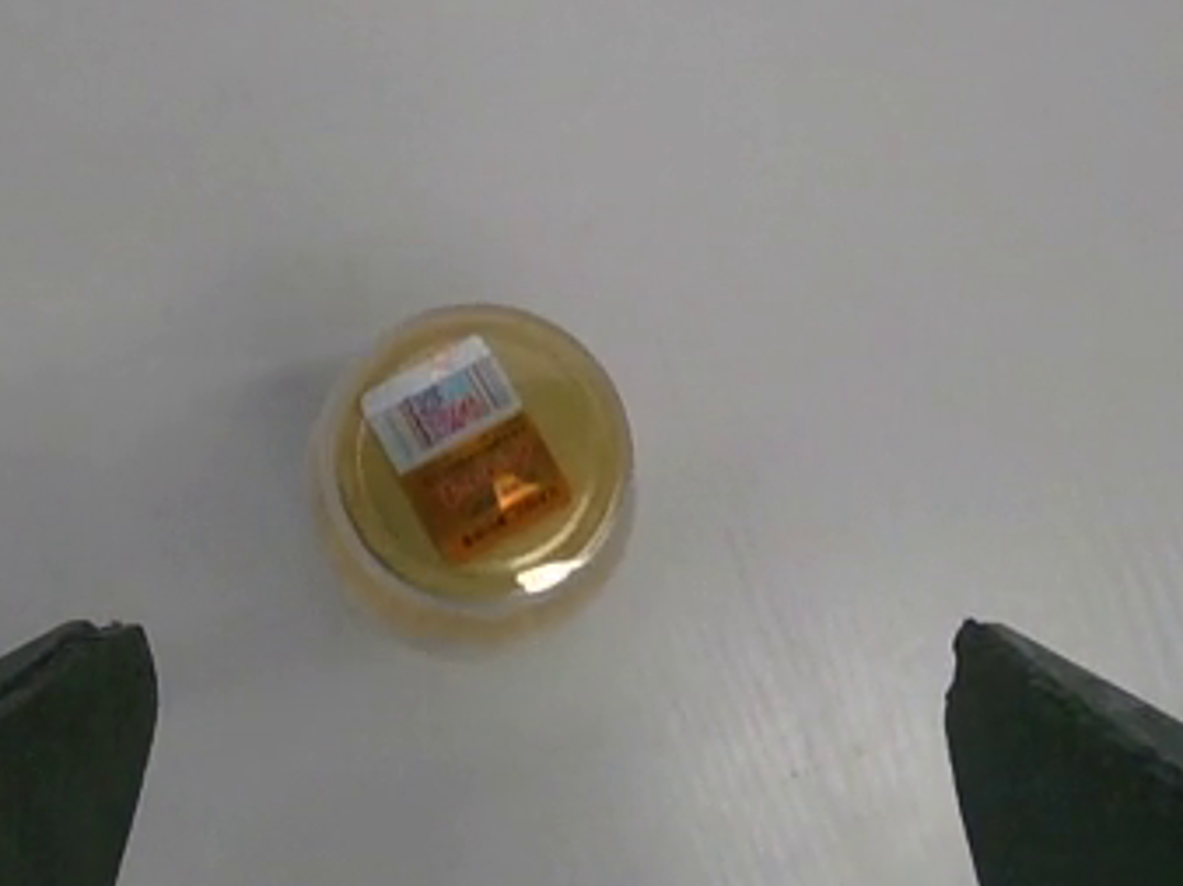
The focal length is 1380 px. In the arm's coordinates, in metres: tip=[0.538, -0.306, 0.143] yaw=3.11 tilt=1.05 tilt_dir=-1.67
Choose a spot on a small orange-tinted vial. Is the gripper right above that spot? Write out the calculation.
Small orange-tinted vial: pixel (477, 464)
Where the gripper would land: (481, 680)
Error right in the image ≈ -0.007 m
Error up in the image ≈ 0.024 m
Image right, in the arm's axes = (cos(yaw), sin(yaw)) = (cos(3.11), sin(3.11)) = (-1.000, 0.032)
Image up, in the arm's axes = (-sin(yaw), cos(yaw)) = (-0.032, -1.000)
Move = error right × image right + error up × image up = -0.007 × (-1.000, 0.032) + 0.024 × (-0.032, -1.000) = (0.006, -0.024) m
Target = tip + move = (0.538, -0.306) + (0.006, -0.024) = (0.544, -0.330) m
Distance to move = √(0.006² + (-0.024)²) = 0.025 m
Lined up (within 0.02 m)? 0.025 ≥ 0.02, so no
